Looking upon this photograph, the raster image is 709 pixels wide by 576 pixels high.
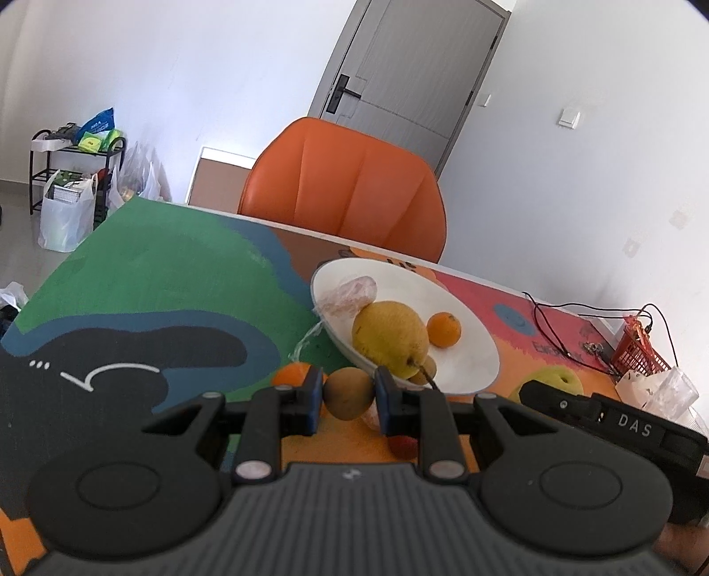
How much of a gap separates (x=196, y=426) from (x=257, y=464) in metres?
0.024

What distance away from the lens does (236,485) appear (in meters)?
0.055

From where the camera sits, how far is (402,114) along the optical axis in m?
1.676

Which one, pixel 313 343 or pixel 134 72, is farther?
pixel 134 72

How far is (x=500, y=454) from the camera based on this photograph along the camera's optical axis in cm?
6.5

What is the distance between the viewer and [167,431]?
0.076 meters

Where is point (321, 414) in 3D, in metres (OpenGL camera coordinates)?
(-0.021, -0.085, -0.226)

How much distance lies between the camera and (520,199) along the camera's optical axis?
1.256 m

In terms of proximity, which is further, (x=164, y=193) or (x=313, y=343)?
(x=164, y=193)

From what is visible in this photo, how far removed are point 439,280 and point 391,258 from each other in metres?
0.089

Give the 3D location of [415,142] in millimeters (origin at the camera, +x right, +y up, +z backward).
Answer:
(387, 917, -1789)

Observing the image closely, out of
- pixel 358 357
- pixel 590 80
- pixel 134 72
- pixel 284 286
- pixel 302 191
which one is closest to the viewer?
pixel 358 357

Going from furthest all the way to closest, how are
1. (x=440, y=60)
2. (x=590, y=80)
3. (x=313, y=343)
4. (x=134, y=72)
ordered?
(x=440, y=60), (x=134, y=72), (x=590, y=80), (x=313, y=343)

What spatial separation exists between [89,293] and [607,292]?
120.2 cm

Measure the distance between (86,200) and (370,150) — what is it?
4.526 feet

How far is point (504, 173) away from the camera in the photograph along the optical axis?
137.0 centimetres

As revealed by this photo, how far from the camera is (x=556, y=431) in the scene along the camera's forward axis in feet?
0.229

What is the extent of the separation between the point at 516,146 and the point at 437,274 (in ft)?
3.888

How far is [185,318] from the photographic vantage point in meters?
0.250

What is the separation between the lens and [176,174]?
1591 mm

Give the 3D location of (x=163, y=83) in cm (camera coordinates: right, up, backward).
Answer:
(-100.3, 113.8, -128.2)

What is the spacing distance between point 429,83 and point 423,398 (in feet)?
6.552
